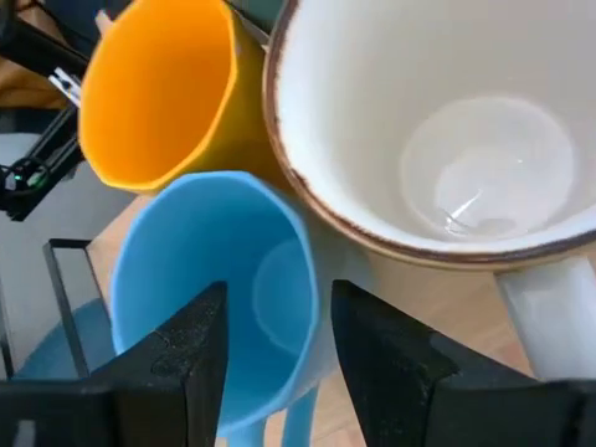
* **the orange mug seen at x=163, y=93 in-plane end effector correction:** Left 5.5 centimeters / up 4.6 centimeters
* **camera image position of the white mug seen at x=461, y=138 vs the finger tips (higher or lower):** Higher
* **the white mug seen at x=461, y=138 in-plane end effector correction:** Right 8.2 centimeters / up 3.0 centimeters
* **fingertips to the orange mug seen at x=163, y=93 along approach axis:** 12.3 centimeters
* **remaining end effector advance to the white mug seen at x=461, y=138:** 7.9 centimeters
